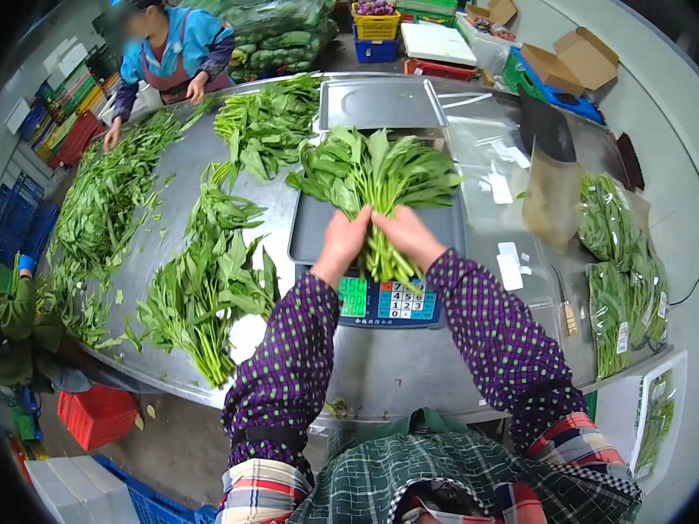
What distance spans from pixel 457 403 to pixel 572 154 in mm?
980

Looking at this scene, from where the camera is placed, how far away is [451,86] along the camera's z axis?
33.28 inches

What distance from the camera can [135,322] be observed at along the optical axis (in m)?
0.579

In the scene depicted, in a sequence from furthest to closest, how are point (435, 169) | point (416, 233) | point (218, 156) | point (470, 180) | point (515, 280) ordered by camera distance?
point (218, 156) > point (470, 180) > point (515, 280) > point (435, 169) > point (416, 233)

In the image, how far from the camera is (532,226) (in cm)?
63.6

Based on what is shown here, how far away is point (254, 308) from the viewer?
53.2cm

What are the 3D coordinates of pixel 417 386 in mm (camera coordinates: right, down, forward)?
(143, 268, 520)

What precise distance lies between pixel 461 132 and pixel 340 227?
2.077ft

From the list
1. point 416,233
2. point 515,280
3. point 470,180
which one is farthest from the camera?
point 470,180

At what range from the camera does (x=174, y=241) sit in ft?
2.215

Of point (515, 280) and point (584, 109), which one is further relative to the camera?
point (584, 109)

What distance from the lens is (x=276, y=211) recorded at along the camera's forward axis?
2.210 feet

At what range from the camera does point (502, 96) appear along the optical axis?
83.6cm

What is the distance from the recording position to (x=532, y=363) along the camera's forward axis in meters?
0.235

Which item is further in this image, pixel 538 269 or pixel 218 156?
pixel 218 156

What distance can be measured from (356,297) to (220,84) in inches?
45.60

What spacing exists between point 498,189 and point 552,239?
227 millimetres

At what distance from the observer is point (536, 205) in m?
0.651

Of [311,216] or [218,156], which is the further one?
[218,156]

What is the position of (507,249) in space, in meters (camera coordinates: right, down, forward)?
(0.408, -0.029, 0.612)

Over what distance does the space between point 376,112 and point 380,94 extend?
8.3 centimetres

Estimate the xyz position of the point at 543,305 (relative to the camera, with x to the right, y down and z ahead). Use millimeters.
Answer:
(495, 117, 551)

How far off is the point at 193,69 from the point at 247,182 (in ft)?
2.275
